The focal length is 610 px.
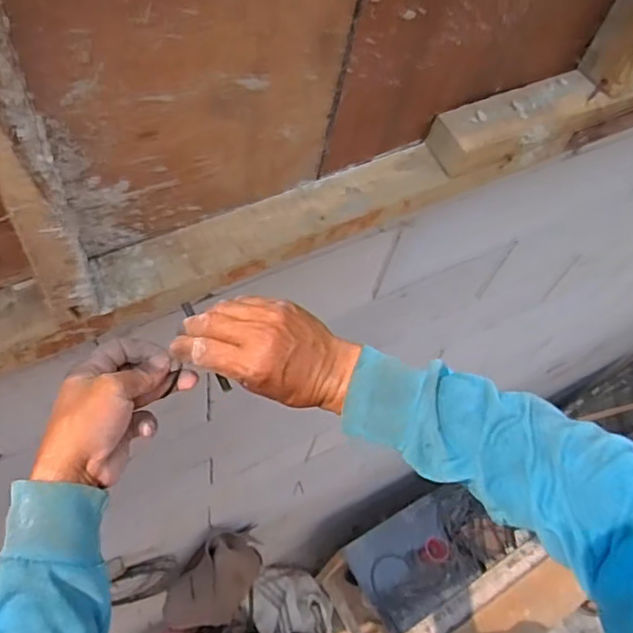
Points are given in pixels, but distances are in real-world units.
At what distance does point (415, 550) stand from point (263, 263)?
220.5 cm

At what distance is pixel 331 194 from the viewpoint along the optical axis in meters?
0.611

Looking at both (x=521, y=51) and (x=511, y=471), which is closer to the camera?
(x=511, y=471)

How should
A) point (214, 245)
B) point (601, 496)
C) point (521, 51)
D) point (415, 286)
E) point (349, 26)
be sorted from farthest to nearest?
point (415, 286) > point (521, 51) > point (214, 245) > point (349, 26) > point (601, 496)

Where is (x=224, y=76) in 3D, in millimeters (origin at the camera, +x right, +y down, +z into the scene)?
(-70, -178, 445)

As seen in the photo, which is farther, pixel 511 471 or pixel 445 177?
pixel 445 177

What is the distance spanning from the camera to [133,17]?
0.367 m

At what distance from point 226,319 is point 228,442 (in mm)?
869

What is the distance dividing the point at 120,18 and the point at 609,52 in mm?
526

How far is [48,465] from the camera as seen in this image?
384 mm

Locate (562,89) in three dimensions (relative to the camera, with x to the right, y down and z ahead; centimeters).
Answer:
(26.0, -24.5, 67.6)

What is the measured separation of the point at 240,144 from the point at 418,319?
28.24 inches

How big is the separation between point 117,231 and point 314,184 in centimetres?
20.2

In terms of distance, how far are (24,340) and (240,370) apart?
0.643 ft

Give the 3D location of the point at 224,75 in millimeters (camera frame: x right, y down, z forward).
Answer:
(-69, -179, 445)

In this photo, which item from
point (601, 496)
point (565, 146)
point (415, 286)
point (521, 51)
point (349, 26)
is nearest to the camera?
point (601, 496)

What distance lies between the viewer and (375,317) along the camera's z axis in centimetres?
107.3

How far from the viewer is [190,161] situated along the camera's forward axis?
50.4 centimetres

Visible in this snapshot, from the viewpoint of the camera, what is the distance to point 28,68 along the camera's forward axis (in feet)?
1.156

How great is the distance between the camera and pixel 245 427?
4.161ft

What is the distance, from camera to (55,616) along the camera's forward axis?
0.354 m

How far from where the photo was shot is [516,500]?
16.40 inches

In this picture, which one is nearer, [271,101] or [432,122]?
[271,101]
